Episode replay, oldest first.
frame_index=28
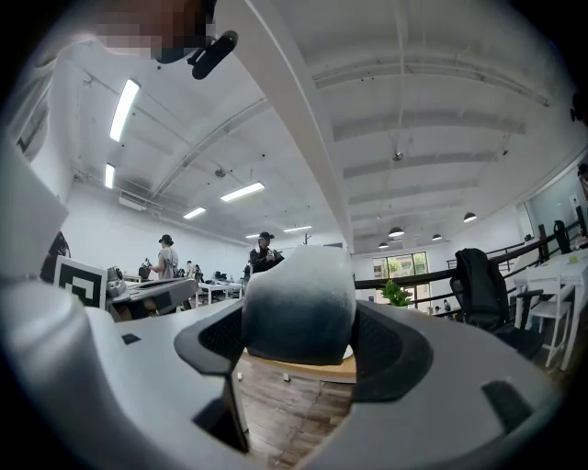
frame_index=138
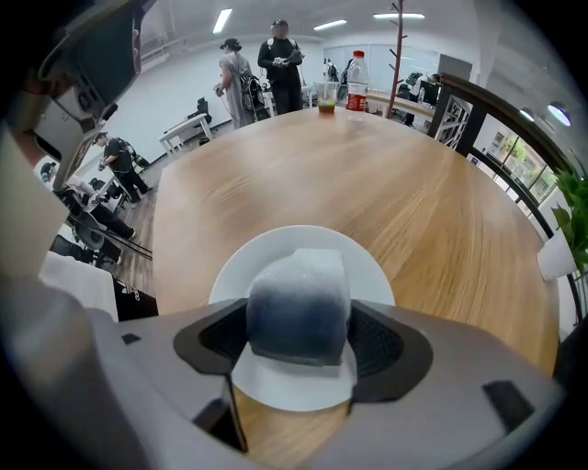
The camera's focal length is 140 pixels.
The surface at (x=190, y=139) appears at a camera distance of 3.6 m.
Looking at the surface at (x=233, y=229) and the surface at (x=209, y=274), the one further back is the surface at (x=233, y=229).
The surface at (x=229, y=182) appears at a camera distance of 0.2 m.
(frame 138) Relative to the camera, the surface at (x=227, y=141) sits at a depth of 0.4 m.
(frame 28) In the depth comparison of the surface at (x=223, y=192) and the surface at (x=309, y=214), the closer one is the surface at (x=223, y=192).
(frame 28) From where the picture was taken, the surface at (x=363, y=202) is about 4.8 m away.
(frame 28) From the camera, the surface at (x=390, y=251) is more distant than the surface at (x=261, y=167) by 3.2 m.
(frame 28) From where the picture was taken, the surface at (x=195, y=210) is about 3.6 m away.
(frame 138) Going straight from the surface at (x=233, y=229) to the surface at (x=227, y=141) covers 0.4 m.
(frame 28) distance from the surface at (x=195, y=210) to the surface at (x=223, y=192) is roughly 1.1 m
